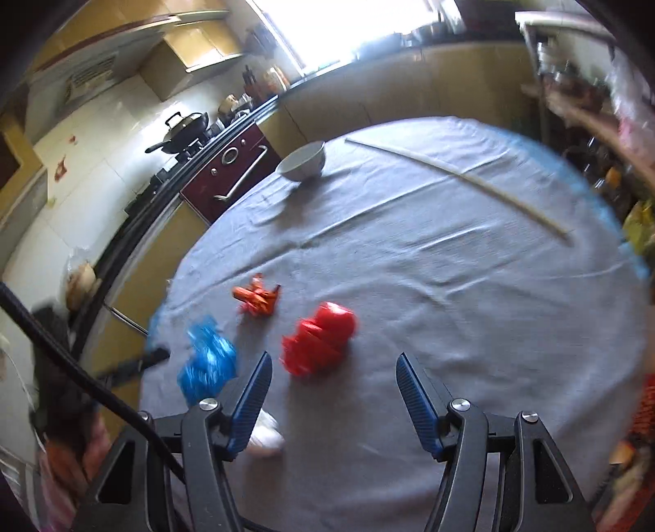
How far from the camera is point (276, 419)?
0.228 m

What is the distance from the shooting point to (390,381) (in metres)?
0.203

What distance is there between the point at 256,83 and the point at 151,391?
80.50 inches

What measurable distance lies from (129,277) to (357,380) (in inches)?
25.94

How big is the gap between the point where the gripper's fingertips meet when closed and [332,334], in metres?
0.085

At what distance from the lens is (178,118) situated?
0.900 meters

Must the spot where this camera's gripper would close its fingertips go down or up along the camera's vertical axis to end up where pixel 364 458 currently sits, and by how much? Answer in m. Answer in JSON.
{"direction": "down", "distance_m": 0.103}

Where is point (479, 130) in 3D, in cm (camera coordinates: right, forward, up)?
(28.8, 35.5, 30.7)

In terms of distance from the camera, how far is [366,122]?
3.958 ft

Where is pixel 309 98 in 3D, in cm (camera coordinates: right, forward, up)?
(-12.7, 114.0, 109.7)

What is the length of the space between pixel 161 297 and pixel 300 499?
66.3 cm

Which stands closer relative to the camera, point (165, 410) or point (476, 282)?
point (476, 282)

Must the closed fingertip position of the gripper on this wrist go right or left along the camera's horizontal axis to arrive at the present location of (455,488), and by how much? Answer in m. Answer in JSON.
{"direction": "right", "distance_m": 0.028}

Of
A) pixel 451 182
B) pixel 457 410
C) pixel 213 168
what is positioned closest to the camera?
pixel 457 410

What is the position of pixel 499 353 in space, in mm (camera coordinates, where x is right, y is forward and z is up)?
(138, 169, -54)

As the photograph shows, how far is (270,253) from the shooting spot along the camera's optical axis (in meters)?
0.406

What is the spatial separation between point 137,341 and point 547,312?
81.5 cm

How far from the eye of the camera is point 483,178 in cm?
28.1

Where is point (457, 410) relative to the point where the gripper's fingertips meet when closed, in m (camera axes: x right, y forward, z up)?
(0.041, -0.060, -0.004)

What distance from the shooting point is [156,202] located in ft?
1.966

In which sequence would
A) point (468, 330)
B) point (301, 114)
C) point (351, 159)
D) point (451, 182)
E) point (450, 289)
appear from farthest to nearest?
point (301, 114)
point (351, 159)
point (451, 182)
point (450, 289)
point (468, 330)

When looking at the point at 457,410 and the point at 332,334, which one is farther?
the point at 332,334

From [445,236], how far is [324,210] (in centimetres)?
21.4

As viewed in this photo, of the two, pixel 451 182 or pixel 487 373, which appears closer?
pixel 487 373

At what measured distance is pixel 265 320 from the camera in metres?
0.318

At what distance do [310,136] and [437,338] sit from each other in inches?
59.89

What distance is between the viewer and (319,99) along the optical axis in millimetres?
1140
